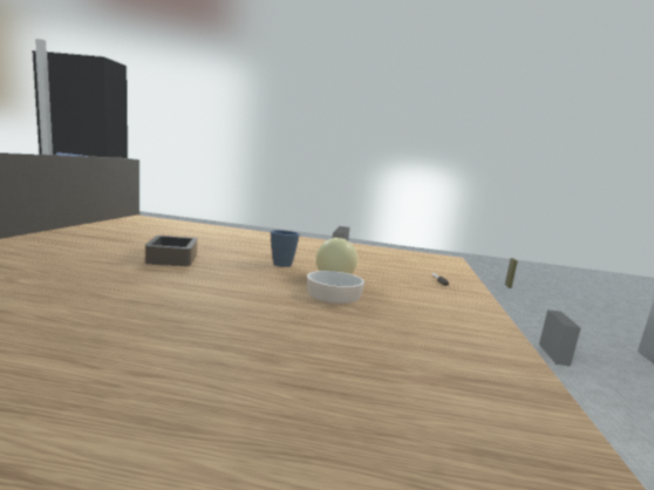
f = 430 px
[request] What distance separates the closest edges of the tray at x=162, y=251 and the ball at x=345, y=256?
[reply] About 0.194m
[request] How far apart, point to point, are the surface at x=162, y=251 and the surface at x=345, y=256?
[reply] About 0.278m
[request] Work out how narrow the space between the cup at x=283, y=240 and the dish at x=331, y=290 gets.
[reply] About 0.107m
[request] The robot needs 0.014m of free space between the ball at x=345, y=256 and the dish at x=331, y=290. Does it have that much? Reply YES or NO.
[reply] NO
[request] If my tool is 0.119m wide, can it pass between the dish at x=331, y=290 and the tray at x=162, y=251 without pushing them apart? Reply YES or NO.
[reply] YES
